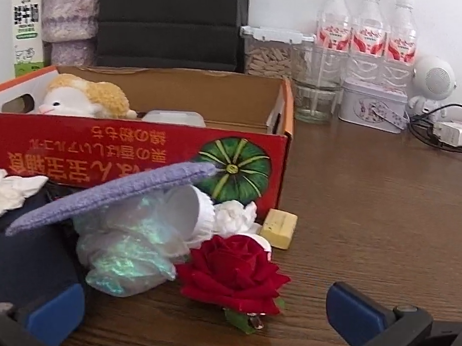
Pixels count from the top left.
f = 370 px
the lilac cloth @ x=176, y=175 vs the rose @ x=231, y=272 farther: the rose
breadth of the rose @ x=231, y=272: 5 cm
